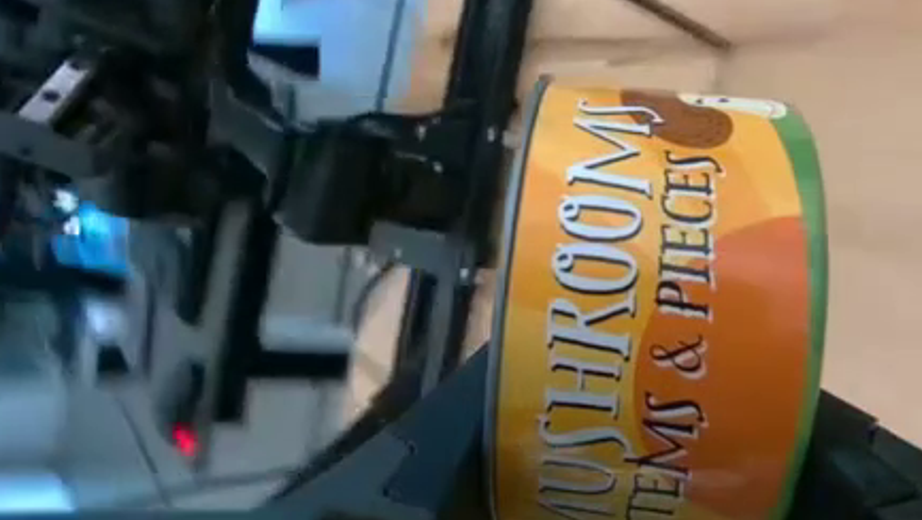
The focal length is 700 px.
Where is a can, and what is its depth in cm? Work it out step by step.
Location: (656, 342)
Opposite edges: (497, 306), (823, 338)
Size in the image = √((823 − 497)² + (338 − 306)²) = 328 px
Real size ≈ 3.4 cm
Depth = focal length × real size / size in the image = 700 × 3.4 / 328 = 7.3 cm
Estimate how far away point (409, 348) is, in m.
0.606
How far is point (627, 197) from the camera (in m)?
0.073
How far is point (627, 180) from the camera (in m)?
0.074
